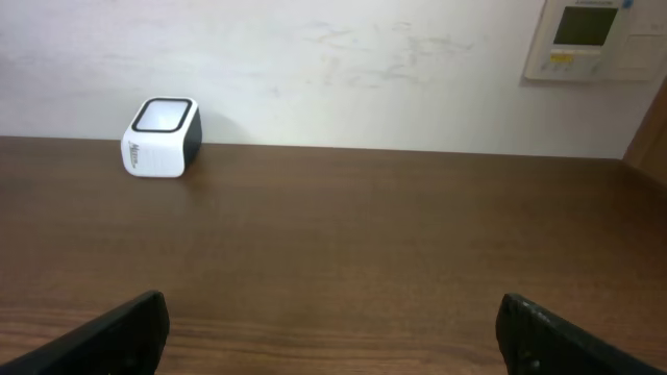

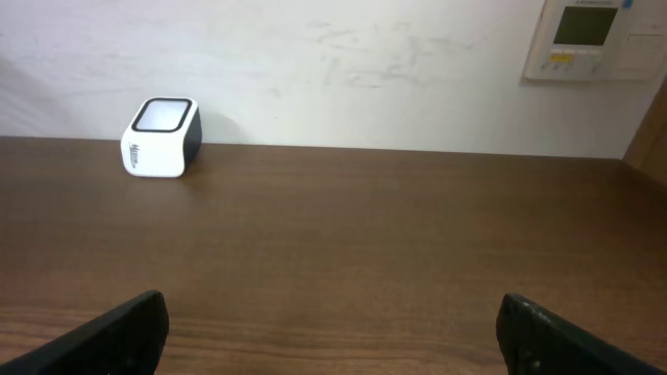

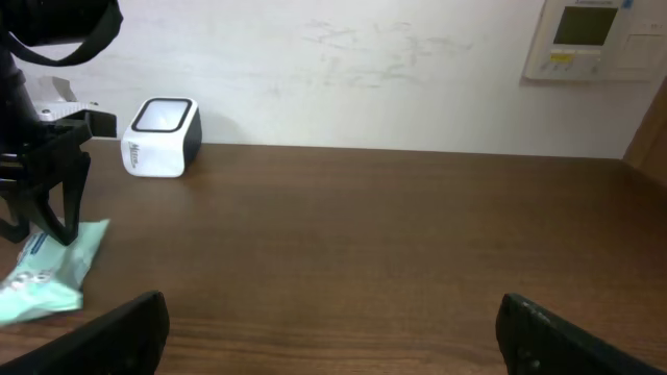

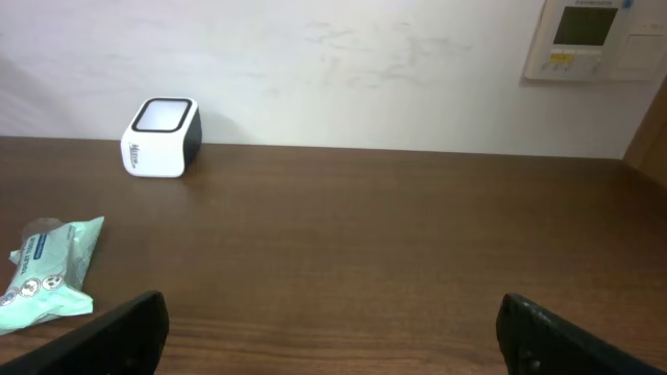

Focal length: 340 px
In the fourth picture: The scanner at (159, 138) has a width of 11.9 cm.
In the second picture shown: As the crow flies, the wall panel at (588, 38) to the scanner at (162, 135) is 68.6 cm.
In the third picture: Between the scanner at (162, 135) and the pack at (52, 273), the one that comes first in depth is the pack.
